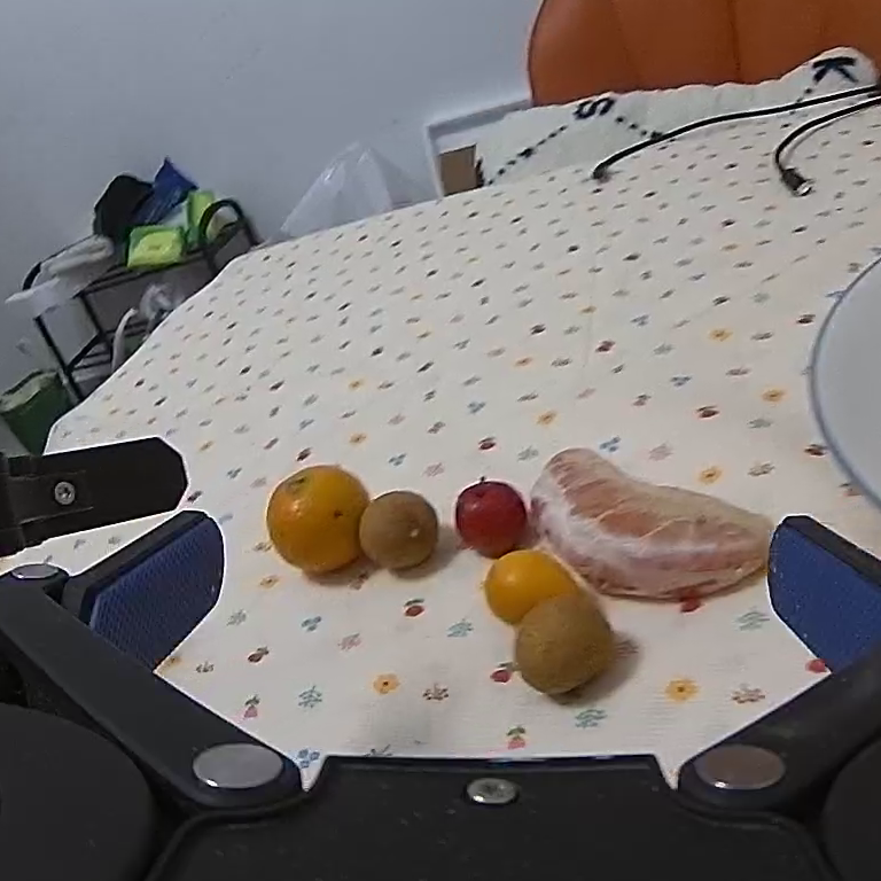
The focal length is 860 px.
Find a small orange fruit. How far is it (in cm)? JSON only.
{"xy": [527, 584], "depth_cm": 23.4}
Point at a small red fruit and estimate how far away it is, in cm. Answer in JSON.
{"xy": [490, 520], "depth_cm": 27.3}
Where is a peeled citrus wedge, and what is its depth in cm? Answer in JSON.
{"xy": [649, 527], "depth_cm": 23.8}
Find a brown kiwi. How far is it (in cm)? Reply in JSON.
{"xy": [398, 531], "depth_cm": 27.6}
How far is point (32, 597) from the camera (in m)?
0.078
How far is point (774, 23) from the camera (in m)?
0.900
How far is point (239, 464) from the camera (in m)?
0.384
